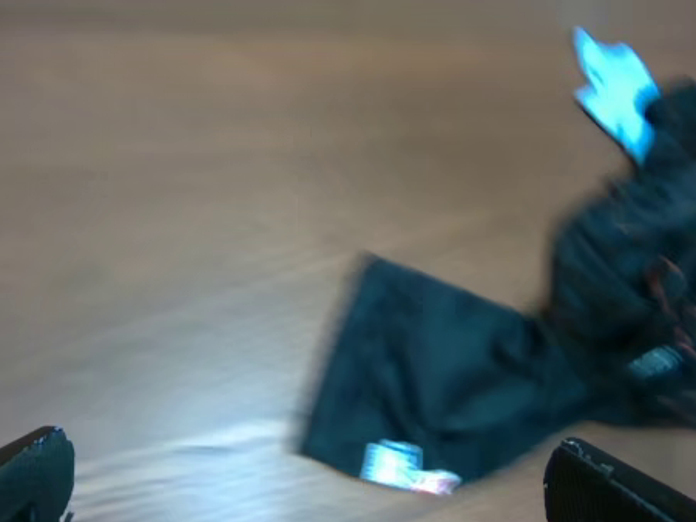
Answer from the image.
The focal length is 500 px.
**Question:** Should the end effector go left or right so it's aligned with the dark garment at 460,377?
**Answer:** right

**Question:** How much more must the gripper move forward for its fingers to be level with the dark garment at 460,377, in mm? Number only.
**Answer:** 218

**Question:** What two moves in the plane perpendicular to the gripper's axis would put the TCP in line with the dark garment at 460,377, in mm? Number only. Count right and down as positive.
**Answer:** 105, 146

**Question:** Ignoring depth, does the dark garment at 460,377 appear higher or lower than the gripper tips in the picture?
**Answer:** higher

